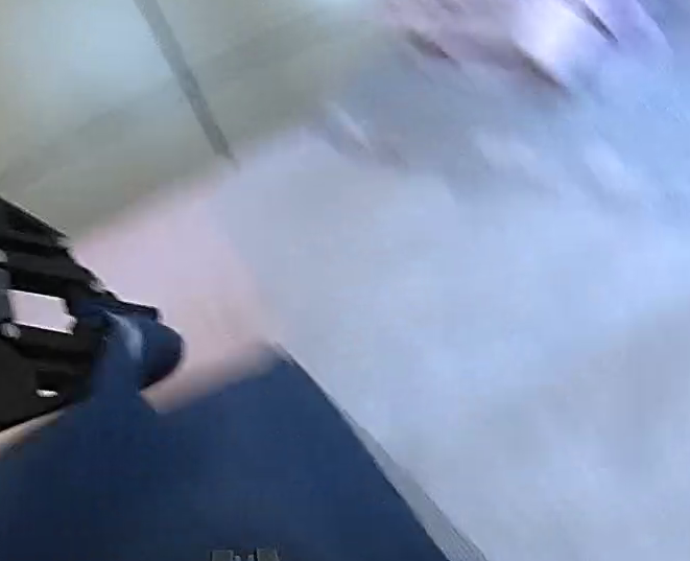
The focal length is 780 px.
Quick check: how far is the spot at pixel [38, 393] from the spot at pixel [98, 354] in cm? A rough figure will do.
3

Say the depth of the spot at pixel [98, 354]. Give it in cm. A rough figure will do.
26

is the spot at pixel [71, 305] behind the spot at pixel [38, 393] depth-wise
yes

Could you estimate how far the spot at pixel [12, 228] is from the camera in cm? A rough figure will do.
25

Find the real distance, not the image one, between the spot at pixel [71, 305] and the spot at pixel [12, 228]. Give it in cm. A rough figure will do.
4

